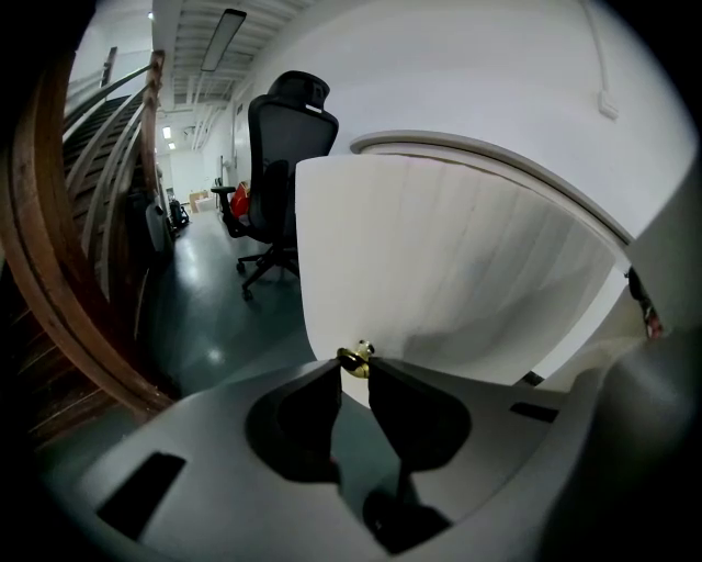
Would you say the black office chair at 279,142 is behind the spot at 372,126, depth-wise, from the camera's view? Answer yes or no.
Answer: no
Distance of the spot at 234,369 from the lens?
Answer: The spot at 234,369 sits about 555 millimeters away.
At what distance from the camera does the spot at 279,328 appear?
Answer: Depth: 775 millimeters.
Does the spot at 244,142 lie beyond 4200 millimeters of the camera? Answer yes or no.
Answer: no
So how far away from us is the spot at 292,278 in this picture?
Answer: Its depth is about 1157 millimeters.
